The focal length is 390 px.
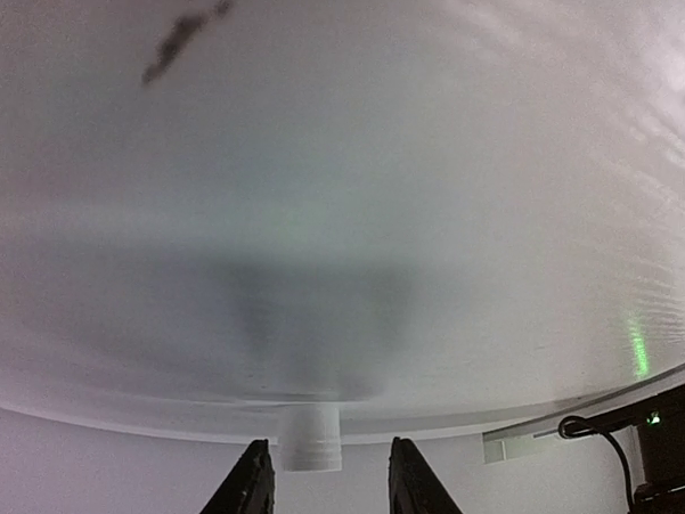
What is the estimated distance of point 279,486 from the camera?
284mm

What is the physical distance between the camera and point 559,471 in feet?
1.235

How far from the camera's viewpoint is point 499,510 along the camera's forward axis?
1.091ft

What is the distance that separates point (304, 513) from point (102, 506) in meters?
0.171

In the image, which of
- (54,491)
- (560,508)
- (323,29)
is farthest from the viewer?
(560,508)

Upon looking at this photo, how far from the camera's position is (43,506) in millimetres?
205

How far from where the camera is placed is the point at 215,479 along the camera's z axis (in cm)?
27.1

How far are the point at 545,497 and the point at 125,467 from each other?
443 millimetres

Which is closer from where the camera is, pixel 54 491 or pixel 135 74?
pixel 135 74

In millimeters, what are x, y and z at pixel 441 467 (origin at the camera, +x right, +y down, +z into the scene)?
(99, 208, 337)

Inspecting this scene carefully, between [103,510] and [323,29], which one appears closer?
[323,29]

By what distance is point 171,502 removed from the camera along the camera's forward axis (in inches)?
9.81

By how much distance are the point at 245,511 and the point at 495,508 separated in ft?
1.284

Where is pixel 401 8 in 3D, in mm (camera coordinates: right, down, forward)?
(3, -13, 17)

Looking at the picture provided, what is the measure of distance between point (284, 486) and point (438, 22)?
341mm

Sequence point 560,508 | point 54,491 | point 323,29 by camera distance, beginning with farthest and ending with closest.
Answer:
point 560,508 → point 54,491 → point 323,29

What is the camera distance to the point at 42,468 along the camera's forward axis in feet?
0.722

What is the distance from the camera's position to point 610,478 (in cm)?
39.1

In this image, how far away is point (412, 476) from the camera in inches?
2.86

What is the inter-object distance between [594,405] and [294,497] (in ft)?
0.855

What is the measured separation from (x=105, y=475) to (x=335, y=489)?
196 mm

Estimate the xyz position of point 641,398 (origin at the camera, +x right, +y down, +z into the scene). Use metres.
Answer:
(0.225, 0.106, 0.219)
